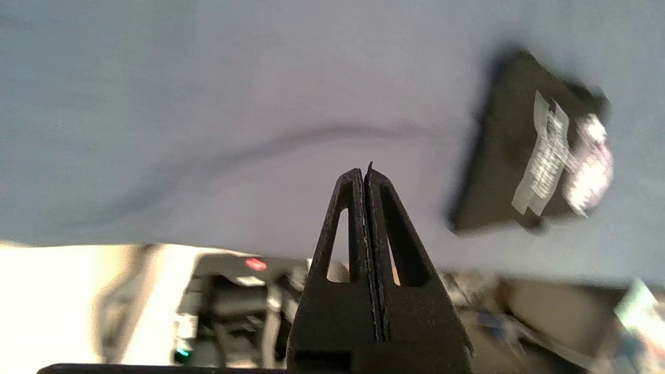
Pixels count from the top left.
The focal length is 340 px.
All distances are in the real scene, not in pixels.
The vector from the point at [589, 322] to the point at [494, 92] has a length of 1.159m.
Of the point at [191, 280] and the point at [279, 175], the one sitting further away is the point at [191, 280].
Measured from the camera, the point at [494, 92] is 0.435m away.
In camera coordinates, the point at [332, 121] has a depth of 0.366m.
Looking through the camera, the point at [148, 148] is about 0.290m away.
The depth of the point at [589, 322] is 1.164m.
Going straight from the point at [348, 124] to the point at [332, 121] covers 0.020m.
